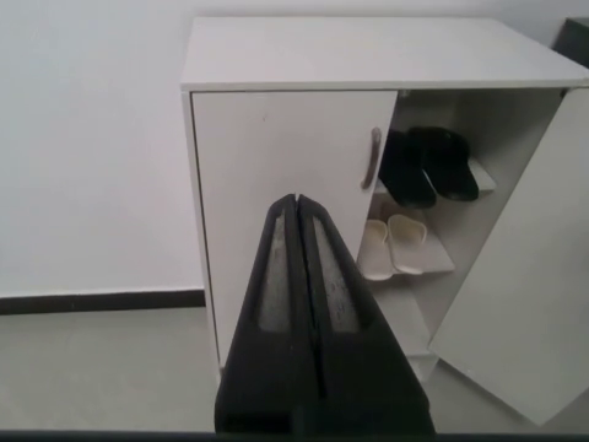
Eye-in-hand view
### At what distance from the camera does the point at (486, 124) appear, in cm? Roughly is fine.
It's roughly 68 cm from the lens.

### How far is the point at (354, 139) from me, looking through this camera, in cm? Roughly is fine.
Maybe 48 cm.

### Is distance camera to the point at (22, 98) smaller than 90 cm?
Yes.

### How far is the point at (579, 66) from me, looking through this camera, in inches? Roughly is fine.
Depth: 20 in.

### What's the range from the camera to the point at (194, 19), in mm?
Looks like 574 mm.

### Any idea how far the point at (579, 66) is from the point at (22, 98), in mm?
That's roughly 801 mm.

